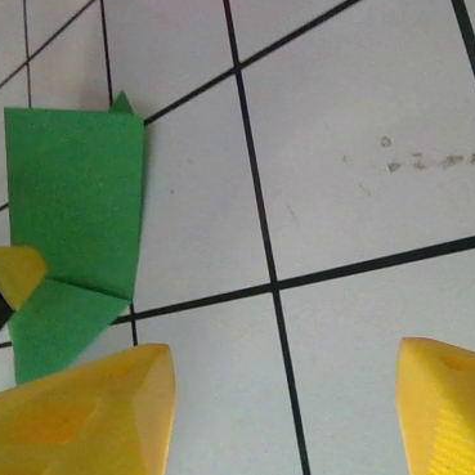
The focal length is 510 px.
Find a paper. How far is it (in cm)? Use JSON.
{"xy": [72, 195], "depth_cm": 28.4}
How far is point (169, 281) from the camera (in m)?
0.252
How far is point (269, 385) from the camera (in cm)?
20.7
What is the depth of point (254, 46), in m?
0.230
